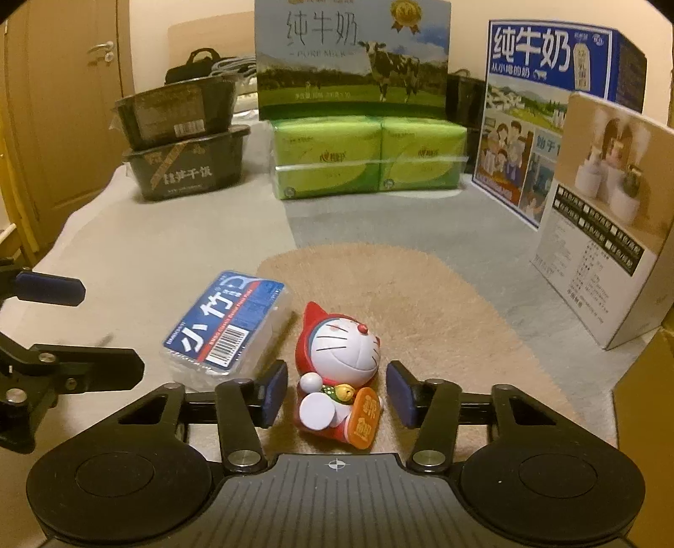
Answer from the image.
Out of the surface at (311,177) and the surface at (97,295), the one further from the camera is the surface at (311,177).
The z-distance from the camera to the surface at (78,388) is 9 centimeters.
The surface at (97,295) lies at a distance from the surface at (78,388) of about 20 centimeters.
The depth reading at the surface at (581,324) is 21 centimeters.
